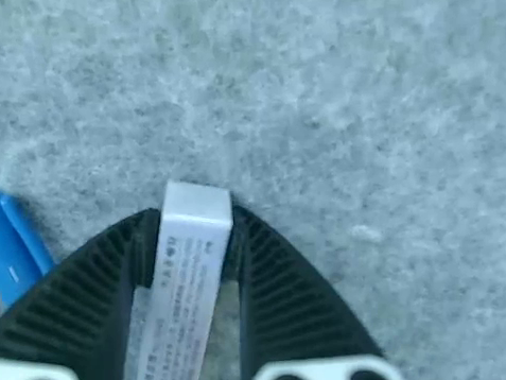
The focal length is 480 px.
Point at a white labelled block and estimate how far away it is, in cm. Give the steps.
Location: (187, 294)
Edges: (152, 282), (217, 293)
Size in pixels = sqrt((217 - 152)**2 + (293 - 282)**2) = 66 px
Physical size ~ 1.5 cm
Depth = focal length * physical size / size in pixels = 480 * 1.5 / 66 = 10.9 cm
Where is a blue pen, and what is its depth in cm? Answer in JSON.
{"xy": [3, 243], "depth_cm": 11.4}
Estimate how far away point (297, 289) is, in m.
0.10
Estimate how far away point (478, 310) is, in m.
0.12
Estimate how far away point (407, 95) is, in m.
0.11
